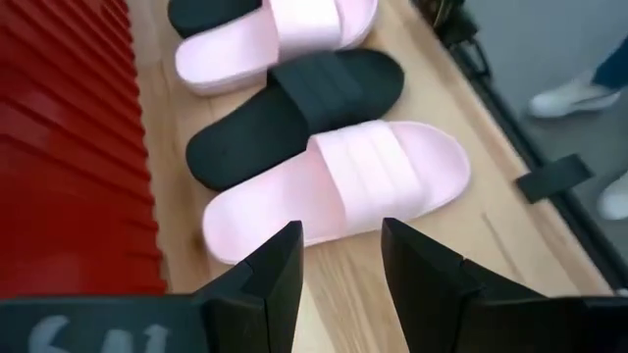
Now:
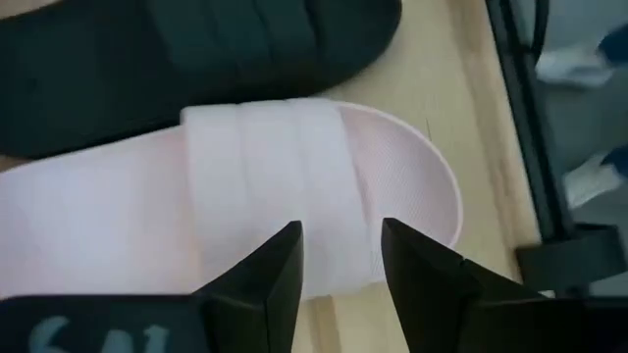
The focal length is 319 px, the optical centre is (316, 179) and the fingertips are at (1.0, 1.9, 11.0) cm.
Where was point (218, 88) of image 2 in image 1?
[323, 125]
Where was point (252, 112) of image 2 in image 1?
[345, 133]
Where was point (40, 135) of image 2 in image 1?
[231, 175]
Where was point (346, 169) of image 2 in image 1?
[403, 158]
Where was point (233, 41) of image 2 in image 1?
[327, 102]
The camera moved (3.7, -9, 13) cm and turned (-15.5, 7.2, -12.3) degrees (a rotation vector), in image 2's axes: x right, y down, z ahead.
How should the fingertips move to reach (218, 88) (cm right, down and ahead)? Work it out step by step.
Match in image 1: (323, 125)
Lens distortion: small
Corrected for the turn = (323, 125) rotated by (15.5, -7.2, 12.3) degrees = (304, 28)
Shift in x = 304 - 218 = 86 px
Pixels from centre = 304 - 316 = -12 px
Depth = (focal length * move right - pixels from centre * move ahead) / shift = (319 * 3.7 - (-12) * 13) / 86 = (1180.3 - (-156)) / 86 = 1336.3 / 86 = 15.5 cm
Right of the camera = (x - centre x) * depth / focal length = (218 - 316) * 15.5 / 319 = -4.8 cm
Down from the camera = (y - centre y) * depth / focal length = (88 - 179) * 15.5 / 319 = -4.4 cm
From the fingertips = (right, down, depth) - fingertips = (-4.8, -4.4, 15.5) - (1.0, 1.9, 11.0) = (-5.8, -6.3, 4.5) cm
Between the fingers? no
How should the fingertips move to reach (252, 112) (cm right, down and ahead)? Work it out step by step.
Match in image 1: (345, 133)
Lens distortion: small
Corrected for the turn = (345, 133) rotated by (15.5, -7.2, 12.3) degrees = (325, 44)
Shift in x = 325 - 252 = 73 px
Pixels from centre = 325 - 316 = 9 px
Depth = (focal length * move right - pixels from centre * move ahead) / shift = (319 * 3.7 - 9 * 13) / 73 = (1180.3 - 117) / 73 = 1063.3 / 73 = 14.6 cm
Right of the camera = (x - centre x) * depth / focal length = (252 - 316) * 14.6 / 319 = -2.9 cm
Down from the camera = (y - centre y) * depth / focal length = (112 - 179) * 14.6 / 319 = -3.1 cm
From the fingertips = (right, down, depth) - fingertips = (-2.9, -3.1, 14.6) - (1.0, 1.9, 11.0) = (-3.9, -5.0, 3.6) cm
Between the fingers? no
